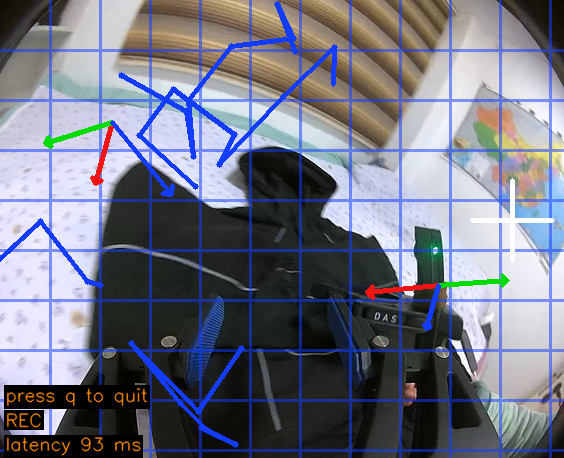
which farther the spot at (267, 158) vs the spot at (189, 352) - The spot at (267, 158).
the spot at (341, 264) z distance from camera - 404 mm.
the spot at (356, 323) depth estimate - 89 mm.
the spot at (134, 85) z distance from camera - 542 mm.
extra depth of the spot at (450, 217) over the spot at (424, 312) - 707 mm.
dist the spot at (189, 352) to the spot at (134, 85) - 950 mm.
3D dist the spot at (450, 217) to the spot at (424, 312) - 1058 mm.
